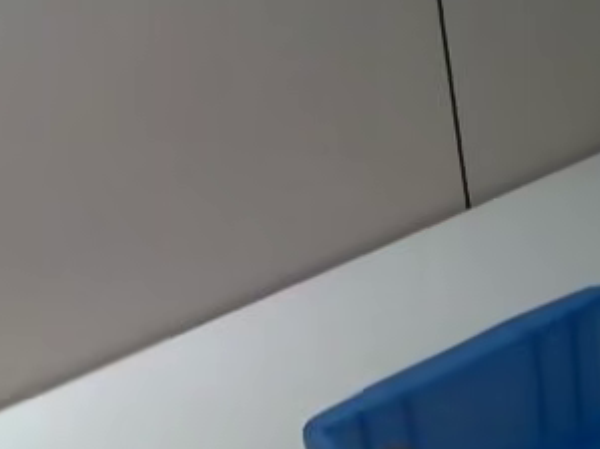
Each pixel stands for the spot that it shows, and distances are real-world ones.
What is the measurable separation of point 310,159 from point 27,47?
0.760 ft

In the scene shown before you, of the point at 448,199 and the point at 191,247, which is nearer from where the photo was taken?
the point at 191,247

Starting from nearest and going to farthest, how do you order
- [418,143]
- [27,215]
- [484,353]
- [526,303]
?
1. [484,353]
2. [27,215]
3. [526,303]
4. [418,143]

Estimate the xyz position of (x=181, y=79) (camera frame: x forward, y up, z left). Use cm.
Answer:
(54.8, 10.2, 8.3)

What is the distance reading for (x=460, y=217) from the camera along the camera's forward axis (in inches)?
26.77

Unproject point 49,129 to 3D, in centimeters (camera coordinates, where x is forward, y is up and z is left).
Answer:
(50.8, 6.4, 16.6)

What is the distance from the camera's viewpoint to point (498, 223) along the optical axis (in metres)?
0.663

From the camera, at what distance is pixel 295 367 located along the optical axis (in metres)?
0.524

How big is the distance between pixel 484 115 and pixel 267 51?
0.693ft

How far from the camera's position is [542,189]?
70.7 centimetres

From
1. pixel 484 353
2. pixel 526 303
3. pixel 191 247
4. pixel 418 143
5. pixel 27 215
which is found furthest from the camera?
pixel 418 143

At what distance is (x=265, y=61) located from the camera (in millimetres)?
577

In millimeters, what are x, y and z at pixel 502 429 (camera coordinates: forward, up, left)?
(399, -99, -96)

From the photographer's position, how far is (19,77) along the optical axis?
49.0 cm

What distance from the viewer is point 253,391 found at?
506mm

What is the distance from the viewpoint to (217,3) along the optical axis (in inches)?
21.53

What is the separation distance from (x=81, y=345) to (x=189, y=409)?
0.110m

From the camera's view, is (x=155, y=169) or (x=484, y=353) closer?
(x=484, y=353)

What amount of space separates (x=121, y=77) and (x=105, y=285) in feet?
0.488

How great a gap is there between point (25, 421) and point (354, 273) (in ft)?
0.880

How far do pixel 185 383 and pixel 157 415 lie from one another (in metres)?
0.035

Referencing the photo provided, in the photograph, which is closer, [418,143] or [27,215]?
[27,215]

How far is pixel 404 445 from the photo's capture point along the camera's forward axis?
372mm
